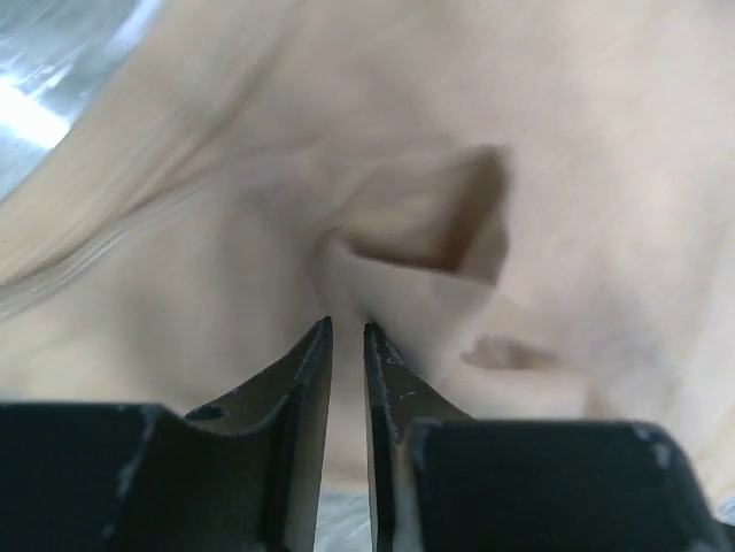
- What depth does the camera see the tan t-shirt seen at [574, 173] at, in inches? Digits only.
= 7.3
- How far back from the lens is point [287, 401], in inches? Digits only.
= 3.3
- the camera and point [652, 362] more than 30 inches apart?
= Nope.
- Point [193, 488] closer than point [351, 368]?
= Yep.
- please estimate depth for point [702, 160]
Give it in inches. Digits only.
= 8.2
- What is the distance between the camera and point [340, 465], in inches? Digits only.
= 8.5
